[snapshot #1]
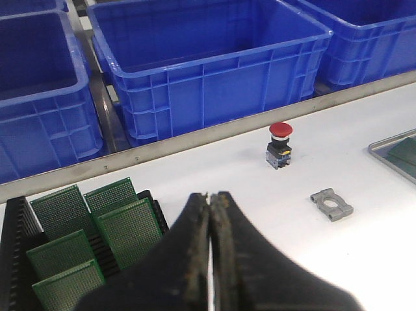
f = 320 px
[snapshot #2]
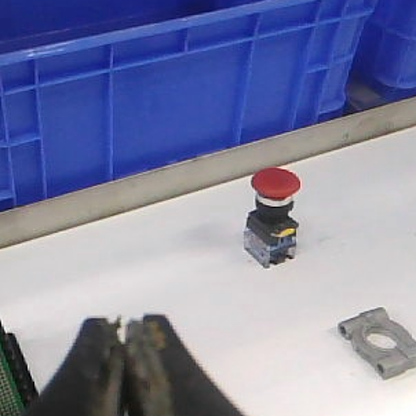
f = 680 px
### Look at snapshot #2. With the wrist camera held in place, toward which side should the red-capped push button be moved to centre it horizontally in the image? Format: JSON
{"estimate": "left"}

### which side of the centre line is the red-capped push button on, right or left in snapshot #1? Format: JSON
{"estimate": "right"}

